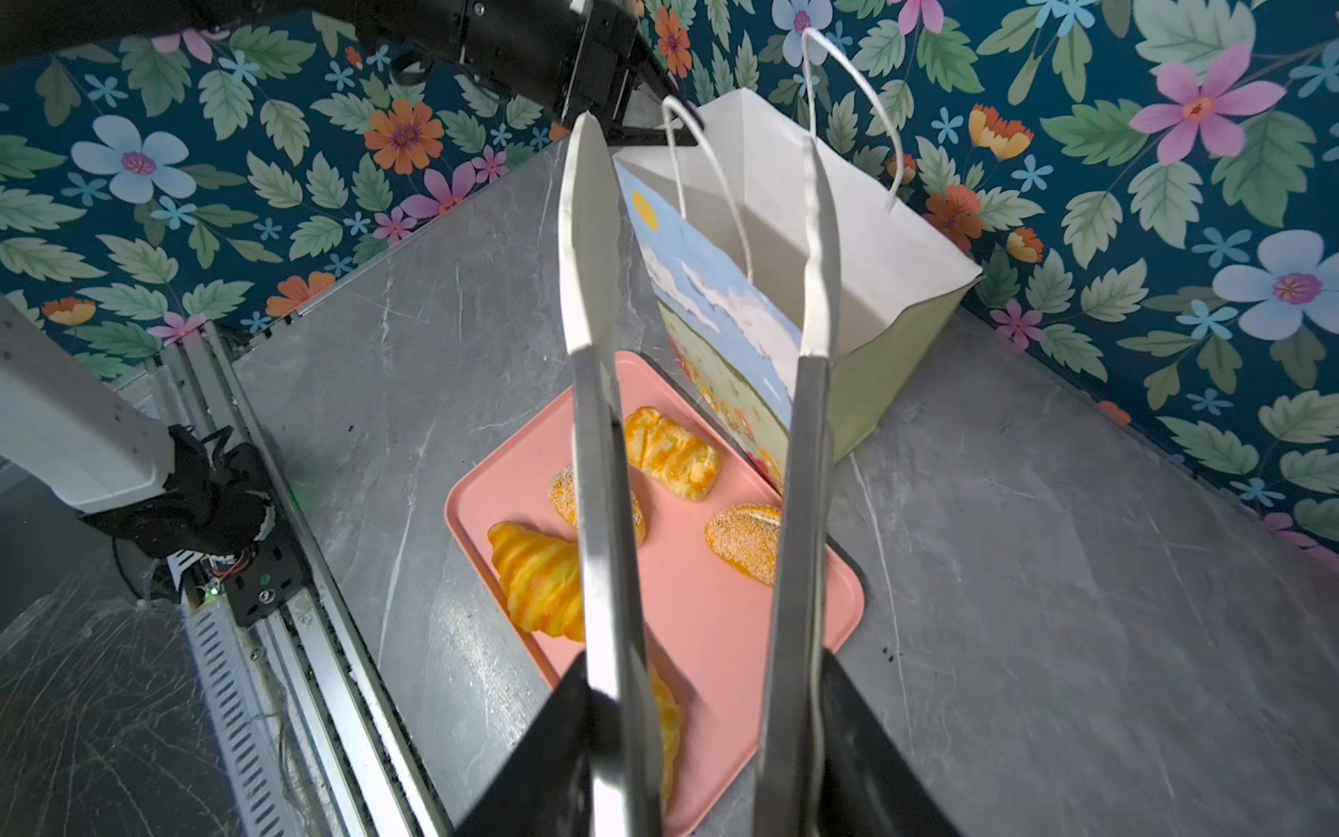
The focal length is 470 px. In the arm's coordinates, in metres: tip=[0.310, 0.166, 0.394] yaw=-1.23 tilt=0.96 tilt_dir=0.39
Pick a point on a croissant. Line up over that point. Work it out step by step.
Croissant: pixel (537, 562)
Going straight down, the gripper lands at: (723, 674)
Gap right in the image ≈ -0.170 m
Gap up in the image ≈ 0.087 m
Image right, in the arm's axes = (cos(yaw), sin(yaw)) = (cos(-1.23), sin(-1.23)) = (0.334, -0.942)
Image up, in the arm's axes = (-sin(yaw), cos(yaw)) = (0.942, 0.334)
Move = gap right · image right + gap up · image up = -0.170 · (0.334, -0.942) + 0.087 · (0.942, 0.334) = (0.025, 0.189) m
Goal = tip + move = (0.310, 0.166) + (0.025, 0.189) = (0.335, 0.355) m
Distance to move = √(0.025² + 0.189²) = 0.191 m
Lined up before the move (within 0.02 m)? 0.191 ≥ 0.02, so no
